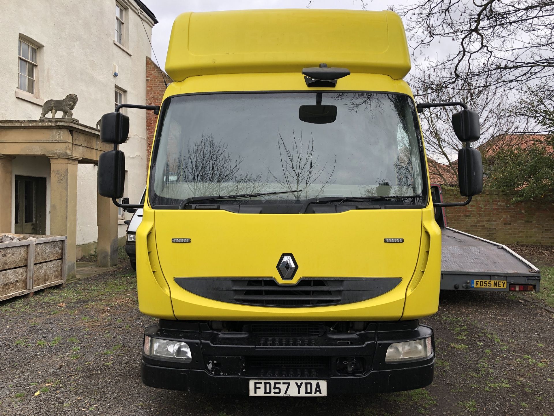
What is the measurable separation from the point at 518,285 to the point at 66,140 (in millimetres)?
8202

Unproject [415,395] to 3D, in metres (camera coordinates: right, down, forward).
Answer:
(1.17, 1.58, 3.77)

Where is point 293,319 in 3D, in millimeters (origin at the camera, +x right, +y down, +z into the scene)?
(107, 703, 2830)

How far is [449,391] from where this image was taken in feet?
12.7

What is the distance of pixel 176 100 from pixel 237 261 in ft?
4.37

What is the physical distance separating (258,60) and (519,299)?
6.88 m

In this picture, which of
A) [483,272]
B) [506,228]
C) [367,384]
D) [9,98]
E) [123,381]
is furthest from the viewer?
[506,228]

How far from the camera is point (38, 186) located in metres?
11.1

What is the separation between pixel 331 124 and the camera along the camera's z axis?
10.5 feet

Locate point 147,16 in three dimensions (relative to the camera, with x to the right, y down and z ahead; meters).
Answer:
(-4.81, -7.10, 16.61)

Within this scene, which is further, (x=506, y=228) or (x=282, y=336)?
(x=506, y=228)

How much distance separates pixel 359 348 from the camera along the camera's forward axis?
9.30 feet

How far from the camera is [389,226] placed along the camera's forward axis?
9.49 feet

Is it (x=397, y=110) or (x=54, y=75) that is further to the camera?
(x=54, y=75)

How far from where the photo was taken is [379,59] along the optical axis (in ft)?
10.9

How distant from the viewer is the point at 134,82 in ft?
51.0

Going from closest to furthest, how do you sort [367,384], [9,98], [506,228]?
[367,384]
[9,98]
[506,228]

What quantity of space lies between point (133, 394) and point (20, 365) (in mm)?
1515

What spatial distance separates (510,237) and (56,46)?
15.5 m

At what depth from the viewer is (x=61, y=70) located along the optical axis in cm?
1122

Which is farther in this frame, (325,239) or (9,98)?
(9,98)

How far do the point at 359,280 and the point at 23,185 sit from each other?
10179 millimetres

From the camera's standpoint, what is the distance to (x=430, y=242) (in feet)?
9.52
